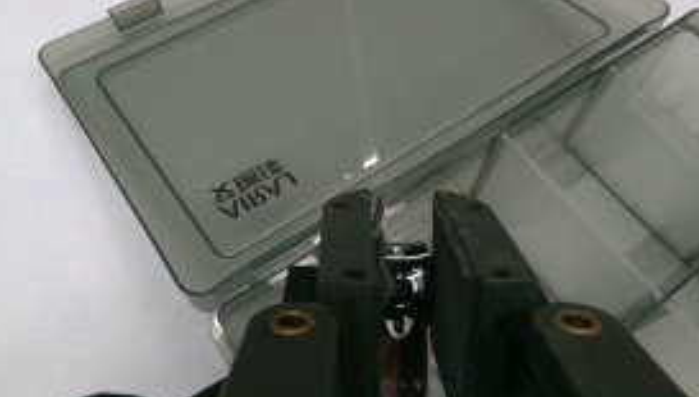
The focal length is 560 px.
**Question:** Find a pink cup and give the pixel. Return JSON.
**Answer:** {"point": null}

**Question:** Can you tell if pixel [574, 195] is more than 10cm away from the camera? Return JSON.
**Answer:** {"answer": true}

**Question:** From the camera's point of view, is pixel [267, 149] or pixel [213, 239] farther away? Return JSON.
**Answer:** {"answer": "pixel [267, 149]"}

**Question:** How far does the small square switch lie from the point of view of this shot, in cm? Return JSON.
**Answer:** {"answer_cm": null}

